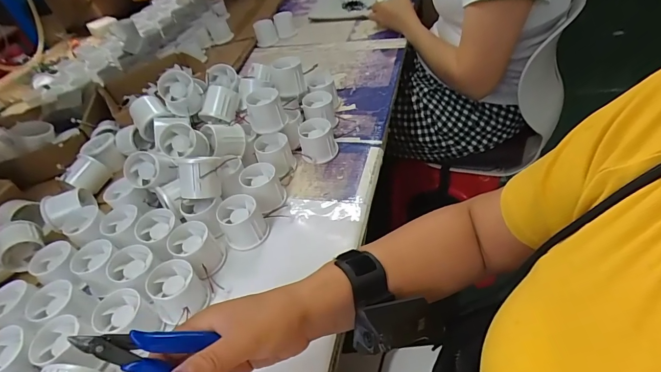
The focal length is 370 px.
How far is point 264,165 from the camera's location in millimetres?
518

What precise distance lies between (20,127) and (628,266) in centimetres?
85.0

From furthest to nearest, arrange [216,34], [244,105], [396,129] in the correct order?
[216,34]
[396,129]
[244,105]

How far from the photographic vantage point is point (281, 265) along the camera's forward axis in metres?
0.464

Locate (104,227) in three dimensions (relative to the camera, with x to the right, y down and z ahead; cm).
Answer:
(-30.3, 5.6, 49.4)

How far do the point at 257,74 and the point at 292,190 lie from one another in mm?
253

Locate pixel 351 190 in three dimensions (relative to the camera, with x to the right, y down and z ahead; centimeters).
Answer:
(3.0, 0.7, 52.3)

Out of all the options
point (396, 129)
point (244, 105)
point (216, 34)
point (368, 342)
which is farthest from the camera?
point (216, 34)

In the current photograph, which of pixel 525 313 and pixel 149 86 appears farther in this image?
pixel 149 86

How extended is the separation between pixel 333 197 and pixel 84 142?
456 millimetres

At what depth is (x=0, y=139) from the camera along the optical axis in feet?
2.193

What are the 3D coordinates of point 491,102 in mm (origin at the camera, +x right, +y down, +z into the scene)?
(342, -177, 782)

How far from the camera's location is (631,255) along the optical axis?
7.18 inches

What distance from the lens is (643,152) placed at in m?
0.200

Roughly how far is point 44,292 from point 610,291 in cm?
53.5

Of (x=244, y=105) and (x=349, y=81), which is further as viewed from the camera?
(x=349, y=81)

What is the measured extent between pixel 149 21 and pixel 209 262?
91.8 centimetres

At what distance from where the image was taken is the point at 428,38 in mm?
835

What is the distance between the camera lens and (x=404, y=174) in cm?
93.2

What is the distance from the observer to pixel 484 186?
0.945 m

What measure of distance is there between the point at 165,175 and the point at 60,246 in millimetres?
155

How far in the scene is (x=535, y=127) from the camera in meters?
0.795
